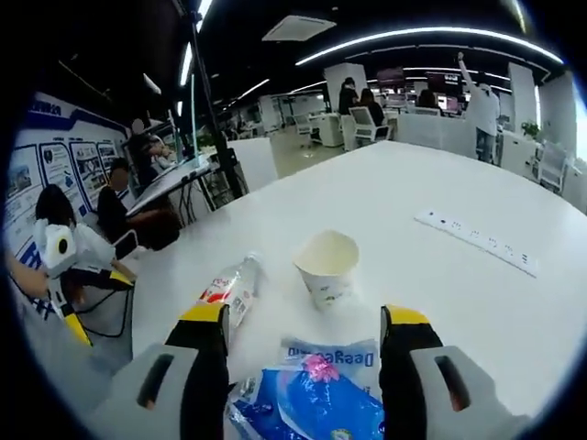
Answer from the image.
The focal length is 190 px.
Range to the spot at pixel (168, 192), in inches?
roughly 15.5 inches
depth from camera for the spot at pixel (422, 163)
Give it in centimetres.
roughly 56.3 centimetres
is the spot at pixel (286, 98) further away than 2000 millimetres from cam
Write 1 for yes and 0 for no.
1
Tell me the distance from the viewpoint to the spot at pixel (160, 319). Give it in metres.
roughly 0.235 metres
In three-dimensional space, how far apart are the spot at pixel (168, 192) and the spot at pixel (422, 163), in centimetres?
roughly 78.7 centimetres
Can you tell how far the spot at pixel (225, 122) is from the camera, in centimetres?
roughly 442.6 centimetres
